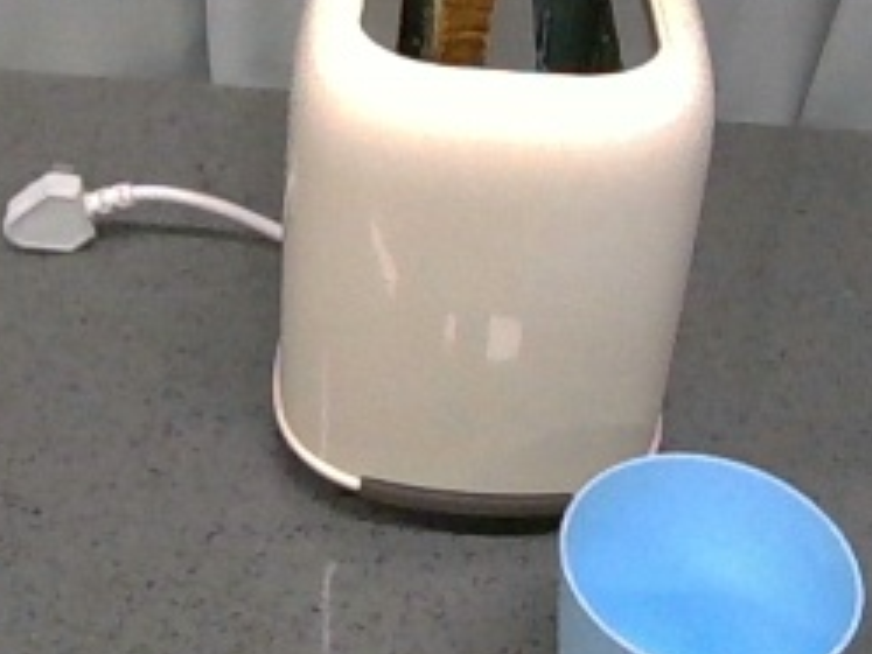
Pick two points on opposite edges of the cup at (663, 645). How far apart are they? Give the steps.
Real span ≈ 7.4 cm
Edges: (562, 645), (845, 645)
Span in pixels = 845 - 562 = 283 px
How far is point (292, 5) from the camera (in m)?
0.705
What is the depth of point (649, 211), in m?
0.411
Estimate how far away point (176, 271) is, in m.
0.590
